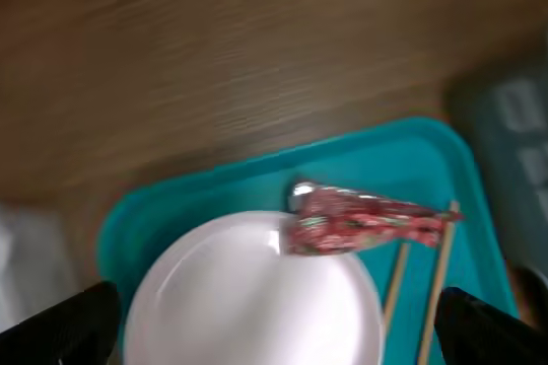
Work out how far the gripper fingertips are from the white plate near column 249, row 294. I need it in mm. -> 173 mm
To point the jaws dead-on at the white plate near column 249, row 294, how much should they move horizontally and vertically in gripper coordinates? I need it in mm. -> left by 24 mm, down by 120 mm
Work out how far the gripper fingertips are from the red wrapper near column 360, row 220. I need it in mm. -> 150 mm
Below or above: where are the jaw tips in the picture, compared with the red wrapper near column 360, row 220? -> below
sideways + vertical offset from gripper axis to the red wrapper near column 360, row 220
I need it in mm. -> right by 57 mm, down by 54 mm
